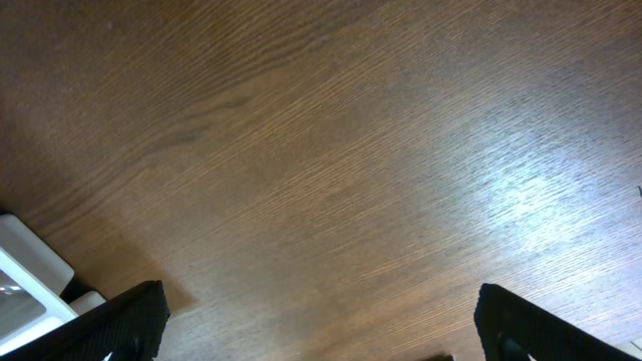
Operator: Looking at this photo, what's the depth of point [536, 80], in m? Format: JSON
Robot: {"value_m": 0.222}
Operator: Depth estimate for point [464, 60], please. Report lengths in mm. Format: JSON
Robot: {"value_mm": 221}
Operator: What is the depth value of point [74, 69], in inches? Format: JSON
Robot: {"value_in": 9.5}
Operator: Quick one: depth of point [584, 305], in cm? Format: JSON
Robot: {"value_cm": 29.5}
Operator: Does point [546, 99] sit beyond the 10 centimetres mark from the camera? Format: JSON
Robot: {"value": true}
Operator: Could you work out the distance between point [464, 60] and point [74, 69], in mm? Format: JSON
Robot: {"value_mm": 284}
